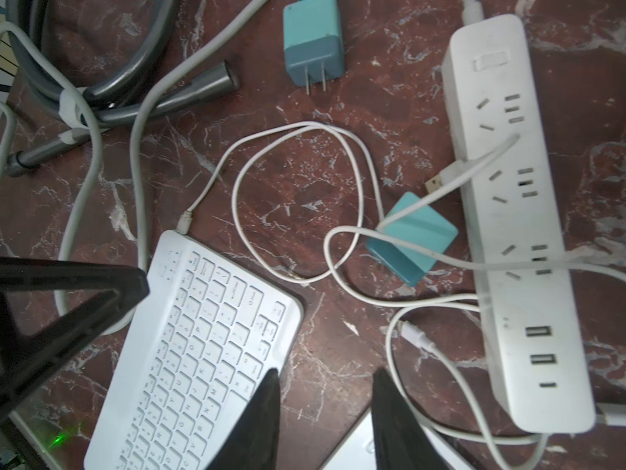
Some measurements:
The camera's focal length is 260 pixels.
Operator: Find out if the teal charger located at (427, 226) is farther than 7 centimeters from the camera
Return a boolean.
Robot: True
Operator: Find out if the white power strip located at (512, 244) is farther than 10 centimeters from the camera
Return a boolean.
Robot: True
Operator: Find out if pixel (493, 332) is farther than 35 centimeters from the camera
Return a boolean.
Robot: False
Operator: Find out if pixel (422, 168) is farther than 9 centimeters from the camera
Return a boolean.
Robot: True
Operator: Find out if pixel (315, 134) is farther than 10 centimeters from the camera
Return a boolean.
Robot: True
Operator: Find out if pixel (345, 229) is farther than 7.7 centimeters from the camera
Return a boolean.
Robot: True
